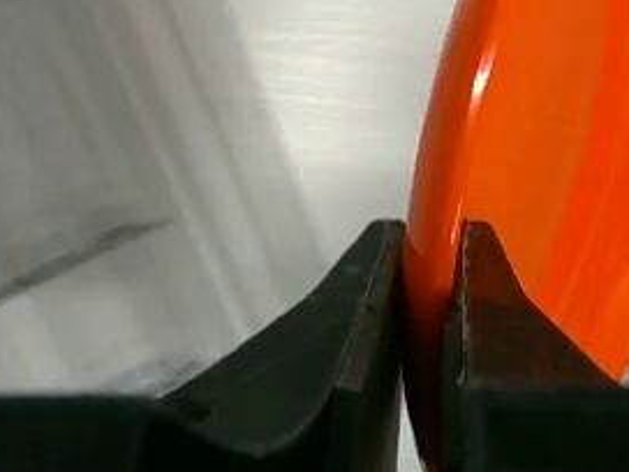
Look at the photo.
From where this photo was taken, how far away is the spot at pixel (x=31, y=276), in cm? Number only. 36.1
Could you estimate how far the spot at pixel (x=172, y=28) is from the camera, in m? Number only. 0.366
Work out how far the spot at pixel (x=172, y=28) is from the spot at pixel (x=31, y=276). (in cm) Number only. 10.8
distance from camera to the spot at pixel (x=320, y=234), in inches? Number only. 16.1
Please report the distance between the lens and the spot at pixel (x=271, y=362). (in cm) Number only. 9.1
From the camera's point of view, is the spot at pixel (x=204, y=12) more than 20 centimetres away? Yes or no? yes
